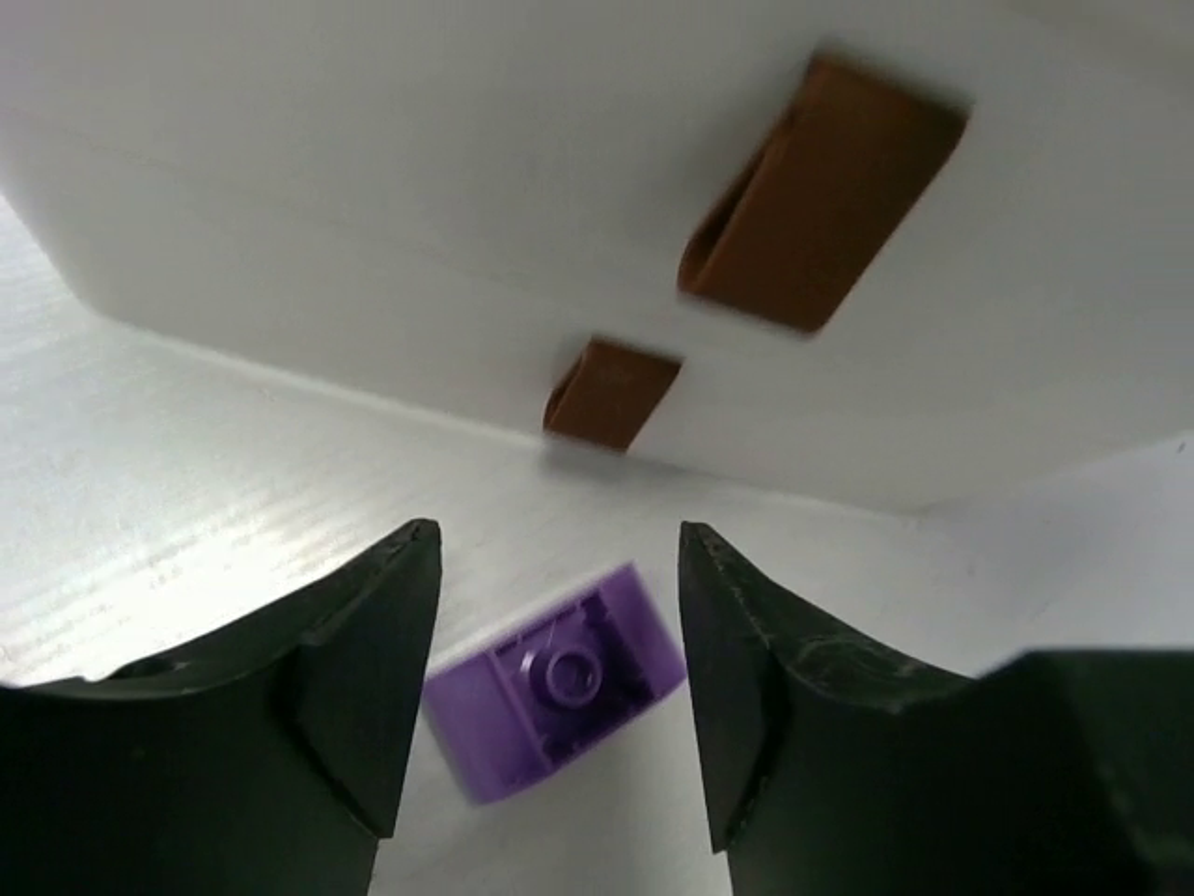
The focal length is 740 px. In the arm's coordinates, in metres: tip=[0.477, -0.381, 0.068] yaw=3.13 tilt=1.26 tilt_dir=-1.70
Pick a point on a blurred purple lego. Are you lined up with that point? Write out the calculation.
Blurred purple lego: pixel (555, 682)
Spot straight below the gripper: (506, 576)
Offset right in the image ~ 0.008 m
Offset up in the image ~ -0.027 m
Image right, in the arm's axes = (cos(yaw), sin(yaw)) = (cos(3.13), sin(3.13)) = (-1.000, 0.012)
Image up, in the arm's axes = (-sin(yaw), cos(yaw)) = (-0.012, -1.000)
Move = offset right * image right + offset up * image up = 0.008 * (-1.000, 0.012) + (-0.027) * (-0.012, -1.000) = (-0.008, 0.027) m
Goal = tip + move = (0.477, -0.381) + (-0.008, 0.027) = (0.469, -0.354) m
Length of the move = sqrt((-0.008)**2 + 0.027**2) = 0.028 m
Lined up (within 0.02 m)? 0.028 >= 0.02, so no
